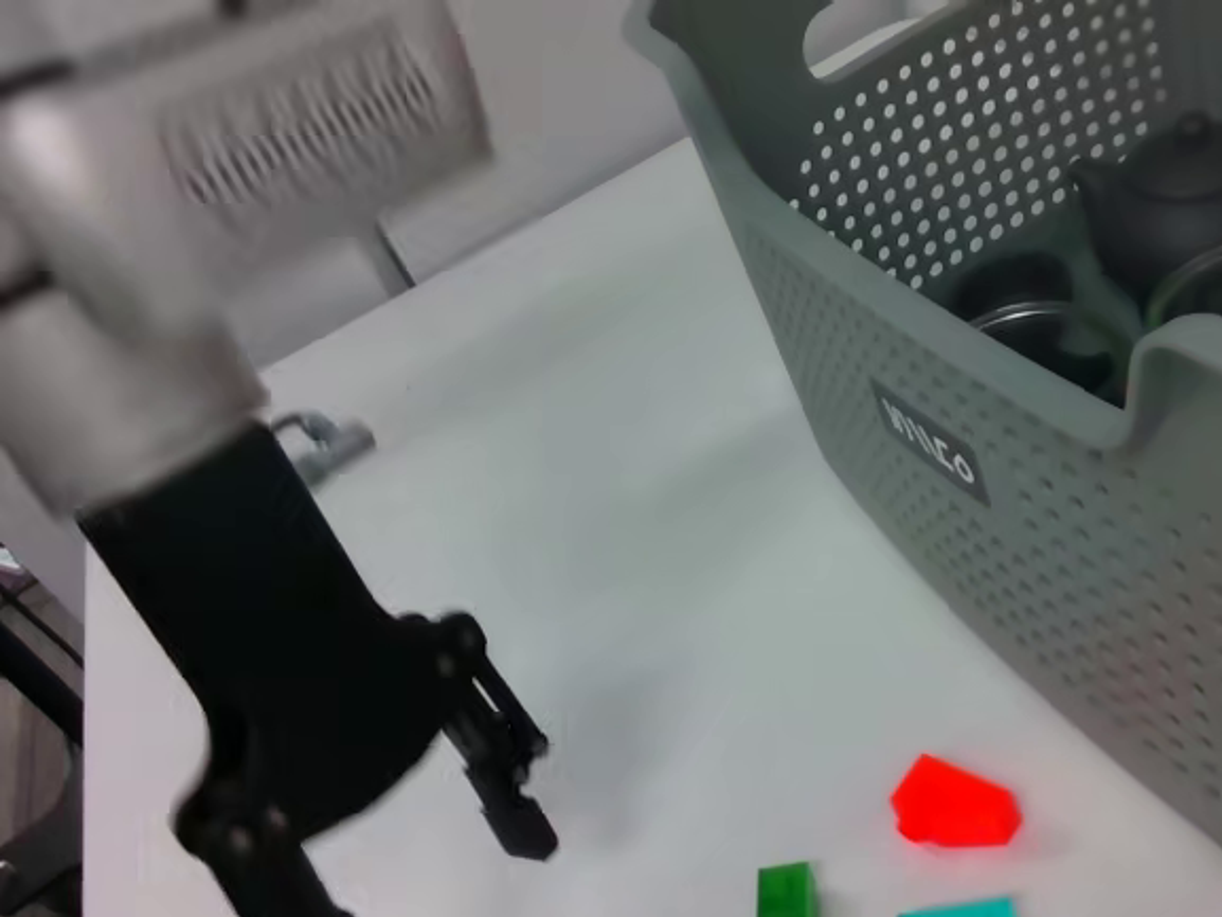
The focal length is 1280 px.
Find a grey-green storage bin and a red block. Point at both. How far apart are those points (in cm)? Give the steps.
Grey-green storage bin: pixel (1151, 551), depth ≈ 27.7 cm
Red block: pixel (947, 805), depth ≈ 37.4 cm
Gap across the image ≈ 8.0 cm
Depth gap = 37.4 - 27.7 = 9.7 cm
Distance = √(gap across the image² + depth gap²) = √(8.0² + 9.7²) = 12.6 cm
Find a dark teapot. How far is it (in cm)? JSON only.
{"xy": [1208, 185], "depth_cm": 49.8}
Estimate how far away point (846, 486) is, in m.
0.494
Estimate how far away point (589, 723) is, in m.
0.468
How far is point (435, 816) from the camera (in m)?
0.463
